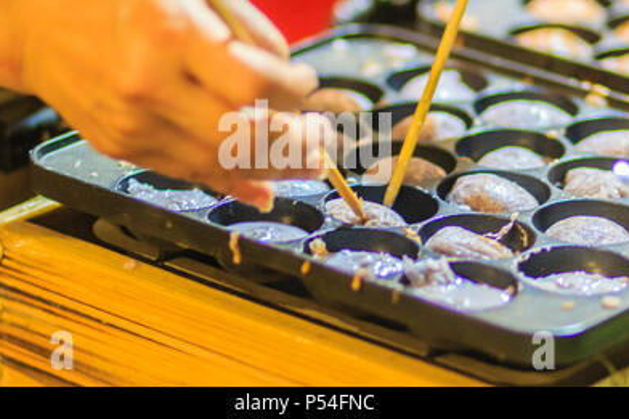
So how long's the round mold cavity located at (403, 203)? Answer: 44 mm
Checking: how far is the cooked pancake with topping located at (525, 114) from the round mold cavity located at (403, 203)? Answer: 96 mm
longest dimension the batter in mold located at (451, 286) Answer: 37 mm
